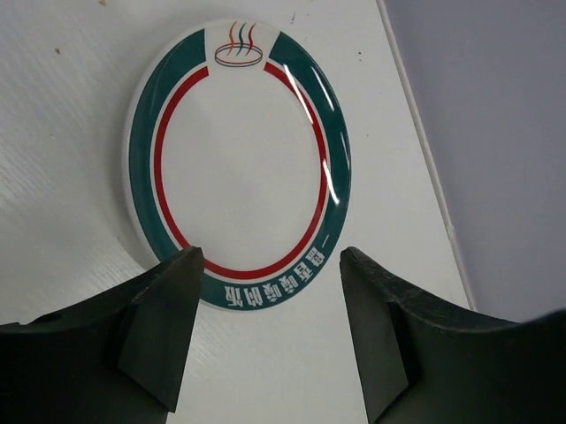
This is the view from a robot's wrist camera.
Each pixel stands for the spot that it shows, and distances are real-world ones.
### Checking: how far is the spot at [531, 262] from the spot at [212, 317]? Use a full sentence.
The distance from the spot at [531, 262] to the spot at [212, 317] is 0.526 metres.

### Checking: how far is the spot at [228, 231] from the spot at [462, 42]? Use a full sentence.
The distance from the spot at [228, 231] to the spot at [462, 42] is 0.335 metres.

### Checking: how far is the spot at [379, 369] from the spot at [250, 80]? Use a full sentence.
The distance from the spot at [379, 369] to the spot at [250, 80] is 0.211 metres.

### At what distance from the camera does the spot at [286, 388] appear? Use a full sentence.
The image puts the spot at [286, 388] at a depth of 0.295 metres.

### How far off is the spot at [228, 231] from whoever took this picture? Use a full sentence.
The z-distance from the camera to the spot at [228, 231] is 0.239 metres.

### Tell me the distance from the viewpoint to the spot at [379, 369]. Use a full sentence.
The camera sees the spot at [379, 369] at a depth of 0.095 metres.

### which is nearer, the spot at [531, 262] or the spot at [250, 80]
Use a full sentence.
Of the spot at [531, 262] and the spot at [250, 80], nearest the camera position is the spot at [250, 80].

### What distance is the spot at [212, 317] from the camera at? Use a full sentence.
The spot at [212, 317] lies at roughly 0.240 metres from the camera.

